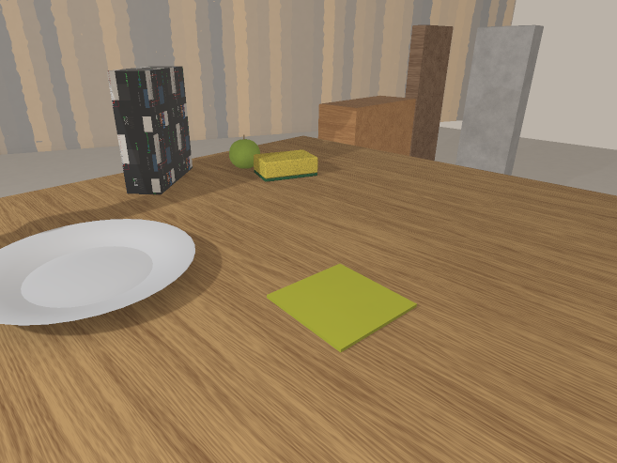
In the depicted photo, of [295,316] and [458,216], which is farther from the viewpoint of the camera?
[458,216]

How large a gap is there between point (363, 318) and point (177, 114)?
1.859 ft

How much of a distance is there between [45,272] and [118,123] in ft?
1.004

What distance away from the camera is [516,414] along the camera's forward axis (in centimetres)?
29.9

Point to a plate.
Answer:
[75, 271]

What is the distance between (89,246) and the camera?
0.509 meters

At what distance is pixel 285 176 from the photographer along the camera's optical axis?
79.5 centimetres

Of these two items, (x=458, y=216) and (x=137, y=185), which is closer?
(x=458, y=216)

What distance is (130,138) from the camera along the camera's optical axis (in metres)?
0.667

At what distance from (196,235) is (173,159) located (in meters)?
0.260

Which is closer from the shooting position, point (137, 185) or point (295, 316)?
point (295, 316)

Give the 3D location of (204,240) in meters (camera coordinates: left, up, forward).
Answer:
(0.139, -0.012, 0.542)

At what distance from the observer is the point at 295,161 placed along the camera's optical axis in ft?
2.590

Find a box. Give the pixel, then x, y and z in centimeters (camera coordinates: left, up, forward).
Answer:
[151, 126], at (25.7, 17.2, 65.7)

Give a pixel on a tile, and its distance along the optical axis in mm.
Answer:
(341,305), 408 mm

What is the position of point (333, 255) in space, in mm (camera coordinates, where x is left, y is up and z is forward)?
(-31, -30, 511)

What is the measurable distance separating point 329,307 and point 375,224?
0.745ft

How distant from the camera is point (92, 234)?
525 millimetres

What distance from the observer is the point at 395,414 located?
295mm

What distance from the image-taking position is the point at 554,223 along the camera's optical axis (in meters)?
0.619

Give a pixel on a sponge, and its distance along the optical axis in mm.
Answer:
(285, 165), 784 mm
